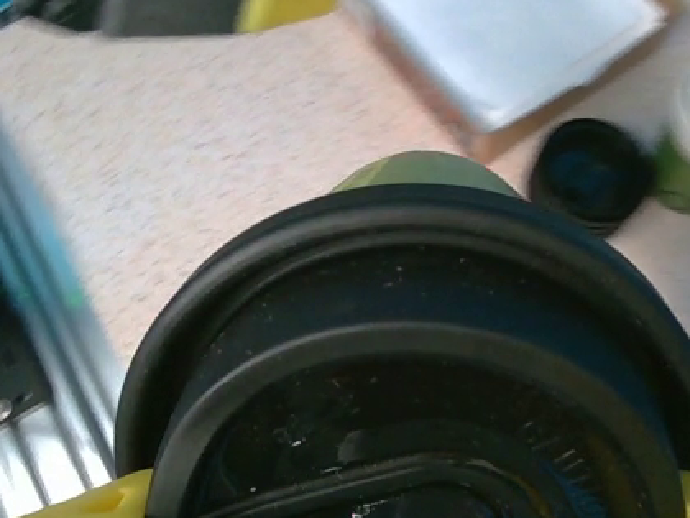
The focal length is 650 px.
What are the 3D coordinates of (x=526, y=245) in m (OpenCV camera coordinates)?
(0.022, -0.002, 0.076)

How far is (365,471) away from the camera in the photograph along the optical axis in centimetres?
7.6

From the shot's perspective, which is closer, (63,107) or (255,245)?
(255,245)

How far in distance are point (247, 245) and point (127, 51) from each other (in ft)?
1.895

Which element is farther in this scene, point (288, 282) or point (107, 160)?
point (107, 160)

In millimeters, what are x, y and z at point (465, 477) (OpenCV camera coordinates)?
(14, 26, 75)

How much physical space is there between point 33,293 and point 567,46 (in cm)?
47.9

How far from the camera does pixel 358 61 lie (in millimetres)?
575

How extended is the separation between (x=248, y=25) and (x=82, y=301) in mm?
397

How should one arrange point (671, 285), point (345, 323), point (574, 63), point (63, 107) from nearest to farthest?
point (345, 323) → point (671, 285) → point (574, 63) → point (63, 107)

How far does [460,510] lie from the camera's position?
0.260 ft

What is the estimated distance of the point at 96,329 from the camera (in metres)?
0.513

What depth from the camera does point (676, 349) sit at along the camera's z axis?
0.258 feet

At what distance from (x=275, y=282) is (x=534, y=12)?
541 mm

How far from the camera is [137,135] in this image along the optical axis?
22.35 inches

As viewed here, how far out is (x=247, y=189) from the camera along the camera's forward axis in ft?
1.779

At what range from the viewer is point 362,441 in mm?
78

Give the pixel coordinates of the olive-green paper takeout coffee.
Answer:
[408, 171]
